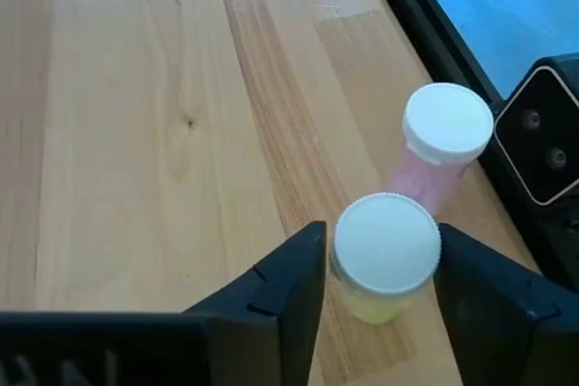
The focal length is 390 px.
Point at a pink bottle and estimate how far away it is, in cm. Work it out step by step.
Position in the image: (446, 116)
Endpoints: (402, 126), (471, 162)
Apparent size = sqrt((471 - 402)**2 + (162 - 126)**2) = 78 px
Actual size ~ 2.3 cm
Depth = focal length * actual size / apparent size = 390 * 2.3 / 78 = 11.5 cm
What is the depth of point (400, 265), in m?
0.095
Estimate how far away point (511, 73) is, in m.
1.358
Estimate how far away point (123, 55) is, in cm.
20.6
